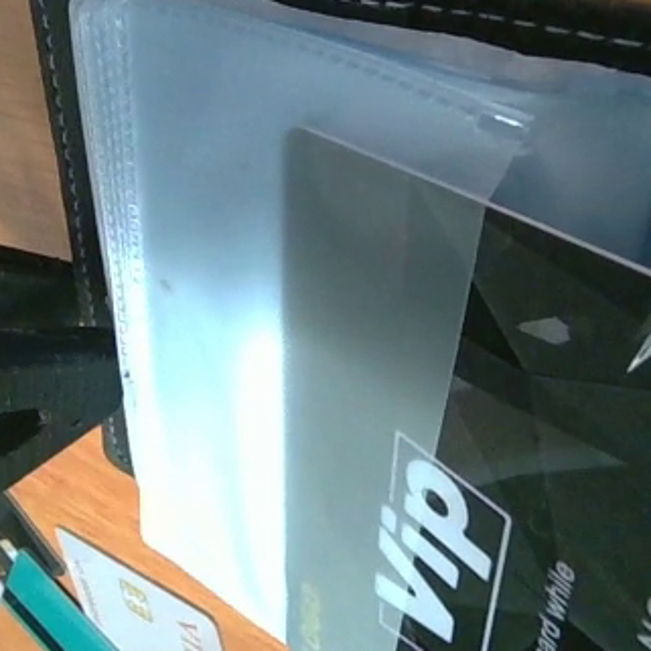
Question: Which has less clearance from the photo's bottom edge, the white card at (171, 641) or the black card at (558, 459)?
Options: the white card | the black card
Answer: the white card

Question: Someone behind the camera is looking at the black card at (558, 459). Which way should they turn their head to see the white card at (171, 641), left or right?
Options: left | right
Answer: left

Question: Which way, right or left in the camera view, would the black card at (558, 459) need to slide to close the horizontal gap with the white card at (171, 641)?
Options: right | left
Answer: left

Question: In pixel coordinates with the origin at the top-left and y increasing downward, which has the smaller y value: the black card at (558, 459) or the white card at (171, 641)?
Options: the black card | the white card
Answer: the black card

